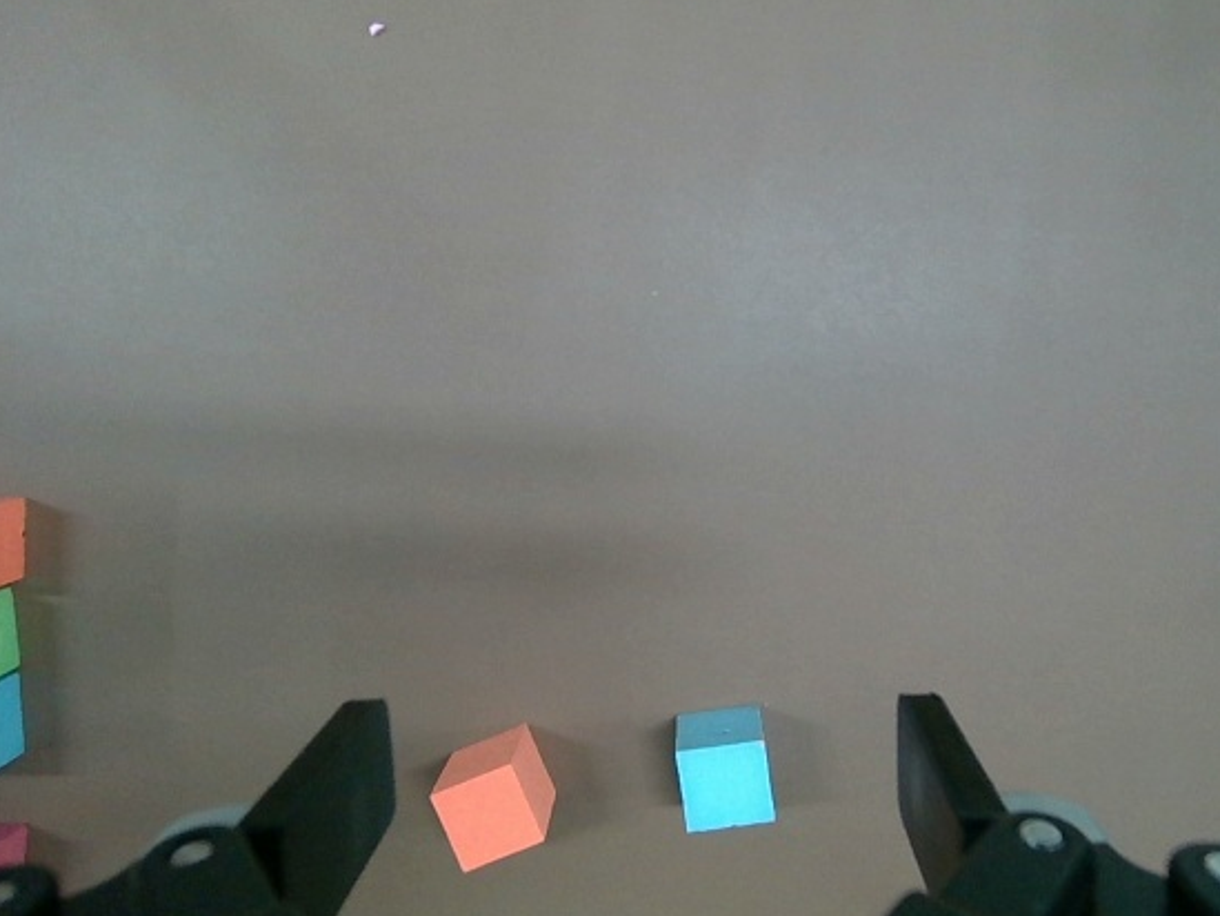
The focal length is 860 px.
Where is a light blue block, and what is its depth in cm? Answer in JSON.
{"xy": [725, 779], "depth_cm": 57.9}
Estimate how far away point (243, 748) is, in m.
0.627
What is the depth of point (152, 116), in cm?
59.7
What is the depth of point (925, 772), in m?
0.130
